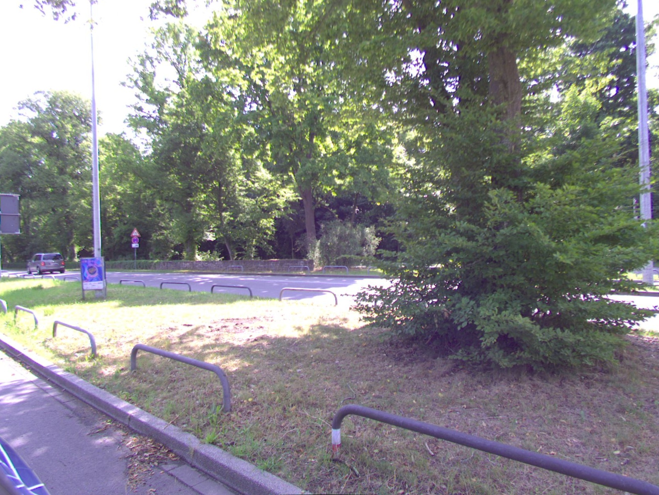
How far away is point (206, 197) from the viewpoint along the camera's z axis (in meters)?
32.1

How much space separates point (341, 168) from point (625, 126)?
67.4ft

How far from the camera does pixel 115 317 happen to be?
28.3 feet

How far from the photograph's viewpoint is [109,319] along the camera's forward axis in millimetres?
8377

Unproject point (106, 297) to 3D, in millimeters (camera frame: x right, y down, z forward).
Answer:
(-6414, 1390, 11810)

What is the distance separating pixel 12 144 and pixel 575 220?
65709mm

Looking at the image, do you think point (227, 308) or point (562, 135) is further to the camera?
point (227, 308)

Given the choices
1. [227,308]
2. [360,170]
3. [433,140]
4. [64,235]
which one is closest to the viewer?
[433,140]

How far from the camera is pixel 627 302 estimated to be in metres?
4.08

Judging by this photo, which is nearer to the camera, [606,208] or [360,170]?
[606,208]

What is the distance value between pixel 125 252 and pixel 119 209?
4781 millimetres

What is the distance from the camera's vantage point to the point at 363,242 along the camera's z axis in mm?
26333

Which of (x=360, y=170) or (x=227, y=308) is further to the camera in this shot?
(x=360, y=170)

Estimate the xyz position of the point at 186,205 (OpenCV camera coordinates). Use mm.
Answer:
(-12838, -3702, 36826)

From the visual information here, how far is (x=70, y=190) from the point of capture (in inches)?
1916

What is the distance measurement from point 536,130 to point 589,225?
1.05 m

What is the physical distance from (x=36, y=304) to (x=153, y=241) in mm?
30428

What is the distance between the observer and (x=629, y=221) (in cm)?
359

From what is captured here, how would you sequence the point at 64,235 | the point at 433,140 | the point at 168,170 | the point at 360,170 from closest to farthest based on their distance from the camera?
the point at 433,140 → the point at 360,170 → the point at 168,170 → the point at 64,235

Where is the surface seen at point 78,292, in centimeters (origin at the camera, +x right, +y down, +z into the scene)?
(-831, 144, 1355)

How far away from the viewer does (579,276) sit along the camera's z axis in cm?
389

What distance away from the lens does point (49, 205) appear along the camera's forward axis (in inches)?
1875

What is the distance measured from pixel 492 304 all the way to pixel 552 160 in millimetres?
2647
